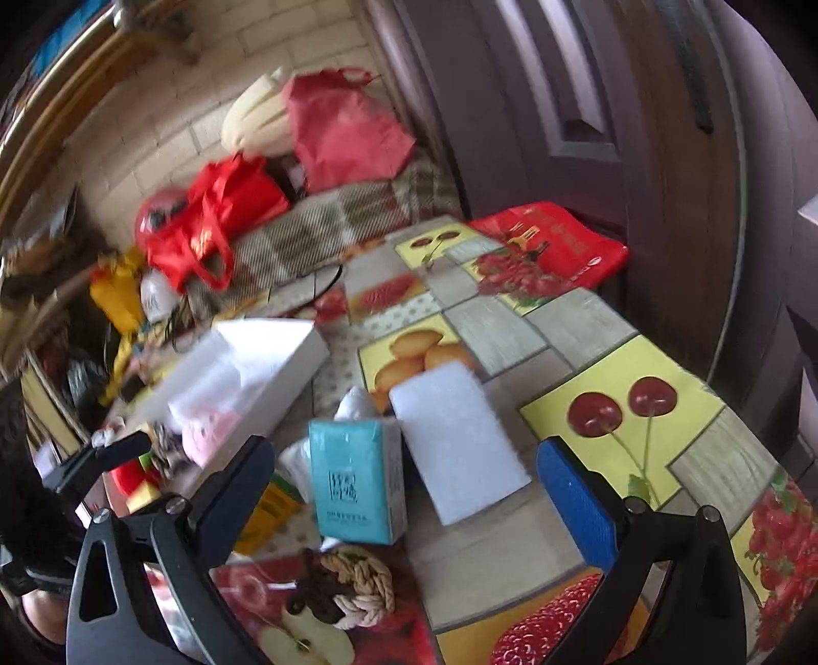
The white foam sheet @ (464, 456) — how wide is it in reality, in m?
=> 0.051
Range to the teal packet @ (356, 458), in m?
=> 0.156
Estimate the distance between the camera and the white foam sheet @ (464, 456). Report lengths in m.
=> 0.161
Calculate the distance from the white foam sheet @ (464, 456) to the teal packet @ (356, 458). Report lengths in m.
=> 0.058
